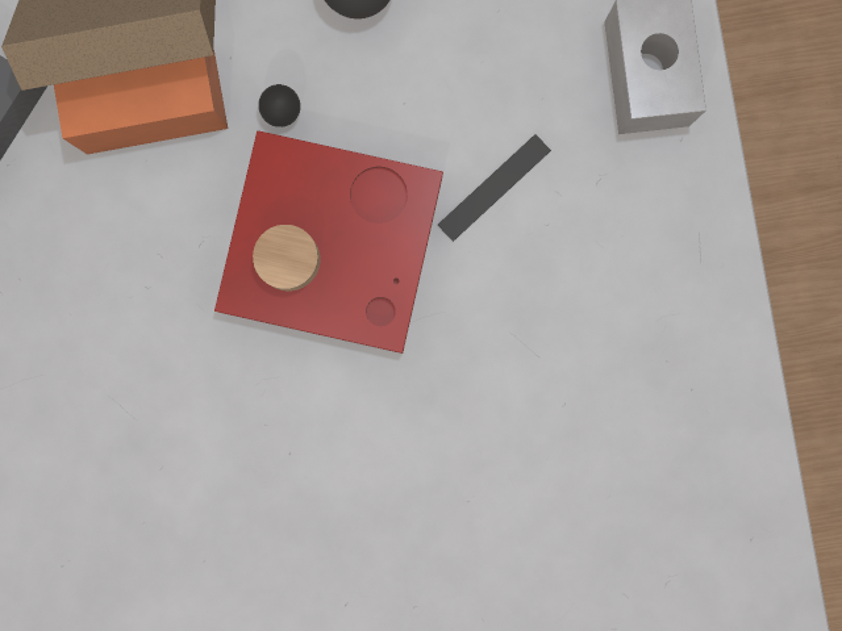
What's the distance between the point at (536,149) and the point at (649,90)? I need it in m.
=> 0.106 m.
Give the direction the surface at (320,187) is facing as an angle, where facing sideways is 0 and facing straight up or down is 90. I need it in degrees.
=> 90 degrees.
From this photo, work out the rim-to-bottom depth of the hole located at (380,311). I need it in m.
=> 0.009 m.
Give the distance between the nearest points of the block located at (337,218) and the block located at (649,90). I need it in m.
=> 0.156 m.
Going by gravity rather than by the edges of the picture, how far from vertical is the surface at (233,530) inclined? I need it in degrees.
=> 90 degrees.
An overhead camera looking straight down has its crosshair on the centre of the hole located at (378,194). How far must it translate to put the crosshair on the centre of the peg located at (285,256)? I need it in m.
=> 0.092 m.
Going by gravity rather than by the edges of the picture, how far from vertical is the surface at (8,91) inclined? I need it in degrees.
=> 89 degrees.
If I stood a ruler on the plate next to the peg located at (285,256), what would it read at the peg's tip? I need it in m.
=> 0.022 m.
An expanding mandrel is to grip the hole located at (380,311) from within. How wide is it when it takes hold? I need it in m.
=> 0.025 m.
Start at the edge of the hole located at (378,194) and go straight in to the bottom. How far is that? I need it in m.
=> 0.006 m.
